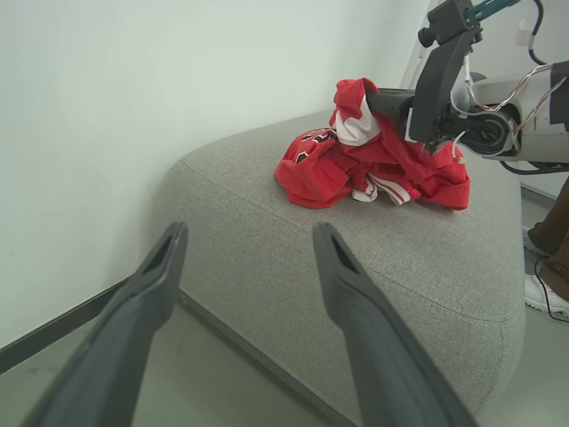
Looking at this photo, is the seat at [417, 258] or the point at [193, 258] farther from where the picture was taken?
The point at [193, 258].
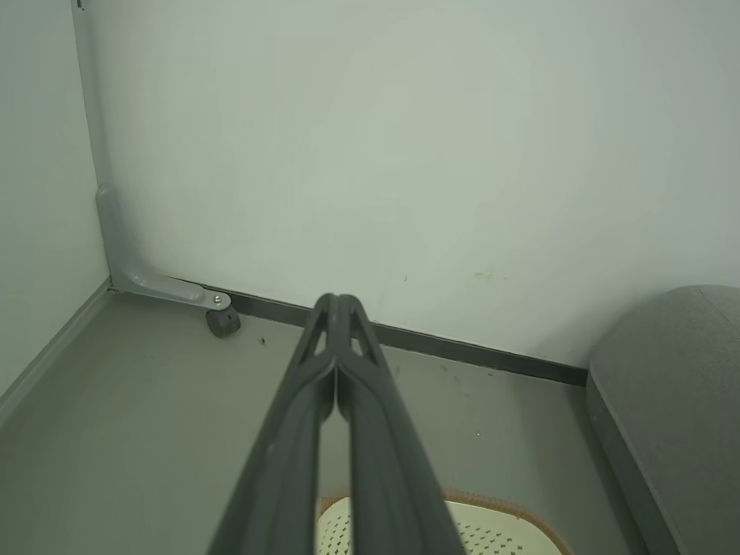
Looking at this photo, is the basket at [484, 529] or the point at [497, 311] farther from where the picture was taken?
The point at [497, 311].
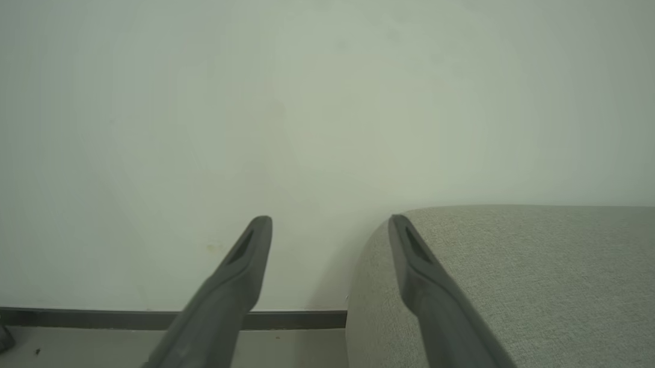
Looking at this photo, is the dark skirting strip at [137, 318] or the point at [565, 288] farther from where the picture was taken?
The dark skirting strip at [137, 318].
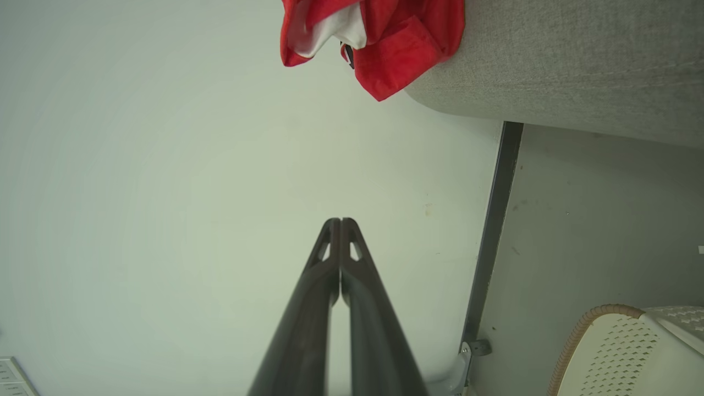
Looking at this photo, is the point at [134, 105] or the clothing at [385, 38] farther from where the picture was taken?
The point at [134, 105].
